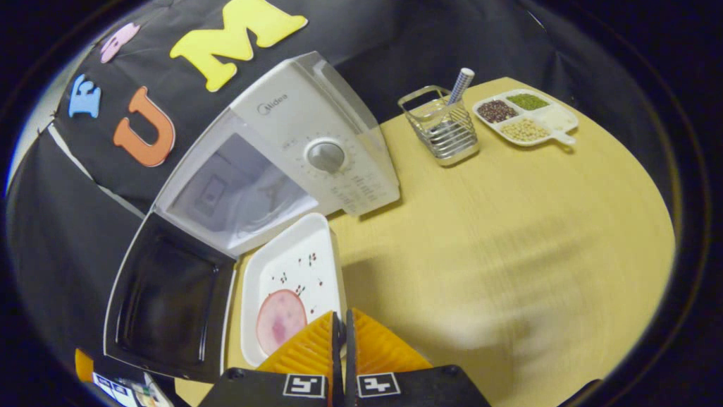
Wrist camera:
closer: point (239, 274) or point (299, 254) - Point (299, 254).
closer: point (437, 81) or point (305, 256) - Point (305, 256).
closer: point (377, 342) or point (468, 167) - Point (377, 342).
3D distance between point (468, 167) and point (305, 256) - 0.262 m.
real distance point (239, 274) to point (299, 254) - 0.291 m.
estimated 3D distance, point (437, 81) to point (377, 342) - 0.652 m.
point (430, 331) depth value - 0.191 m.
